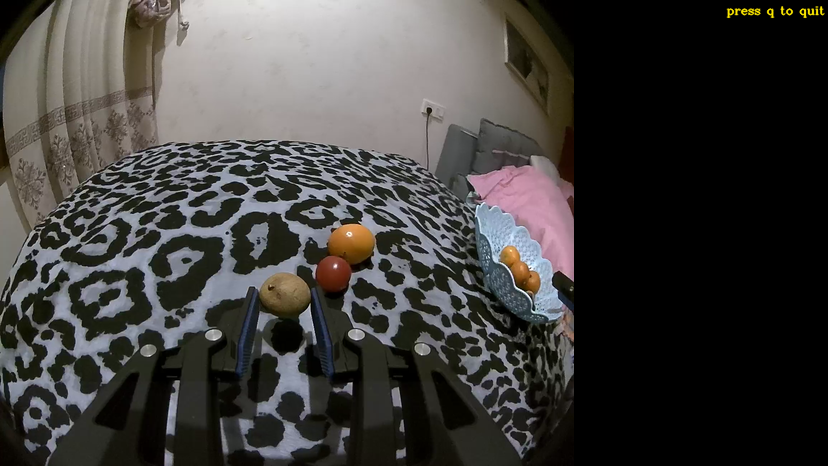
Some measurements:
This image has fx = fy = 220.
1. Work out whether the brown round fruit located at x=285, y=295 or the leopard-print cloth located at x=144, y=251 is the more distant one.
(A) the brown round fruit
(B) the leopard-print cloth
B
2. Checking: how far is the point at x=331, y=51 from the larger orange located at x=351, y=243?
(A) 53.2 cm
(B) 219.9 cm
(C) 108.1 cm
C
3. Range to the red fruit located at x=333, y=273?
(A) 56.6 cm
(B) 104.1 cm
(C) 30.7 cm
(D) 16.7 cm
D
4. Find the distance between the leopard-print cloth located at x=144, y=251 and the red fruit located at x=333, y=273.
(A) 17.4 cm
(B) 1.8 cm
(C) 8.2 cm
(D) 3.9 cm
A
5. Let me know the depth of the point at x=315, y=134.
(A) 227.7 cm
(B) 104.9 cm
B
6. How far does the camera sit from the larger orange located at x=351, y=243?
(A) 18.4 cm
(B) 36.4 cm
A
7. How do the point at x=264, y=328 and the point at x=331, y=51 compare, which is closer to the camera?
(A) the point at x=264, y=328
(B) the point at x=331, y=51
A
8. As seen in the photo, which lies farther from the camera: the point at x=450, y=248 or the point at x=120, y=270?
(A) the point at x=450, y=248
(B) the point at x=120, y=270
A
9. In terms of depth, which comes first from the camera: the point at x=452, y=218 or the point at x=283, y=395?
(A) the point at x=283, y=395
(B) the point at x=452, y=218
A
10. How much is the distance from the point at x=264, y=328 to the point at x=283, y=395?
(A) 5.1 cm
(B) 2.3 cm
A
